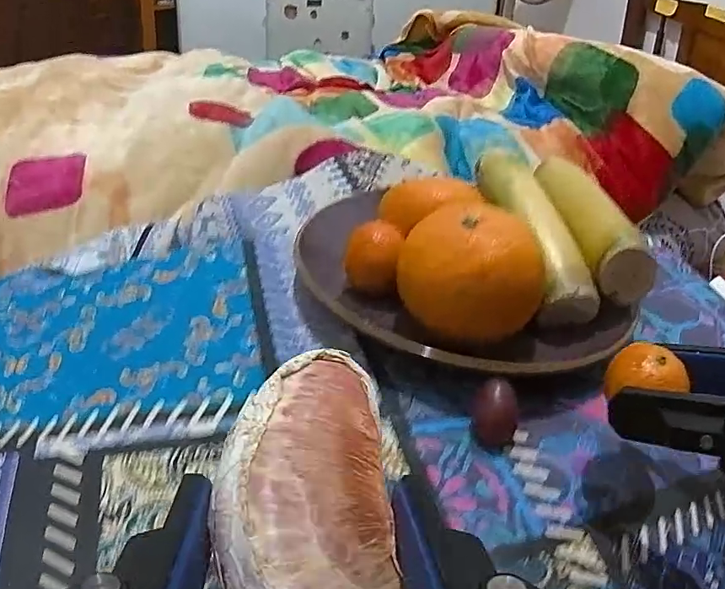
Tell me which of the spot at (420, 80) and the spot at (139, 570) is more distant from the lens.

The spot at (420, 80) is farther.

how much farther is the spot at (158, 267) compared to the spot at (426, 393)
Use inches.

The spot at (158, 267) sits 2.5 inches further back.

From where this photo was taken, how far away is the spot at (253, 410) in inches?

4.7 inches, roughly.

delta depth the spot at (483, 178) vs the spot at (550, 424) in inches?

3.3 inches more distance.

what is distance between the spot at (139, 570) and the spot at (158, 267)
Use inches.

Straight line: 9.2 inches.

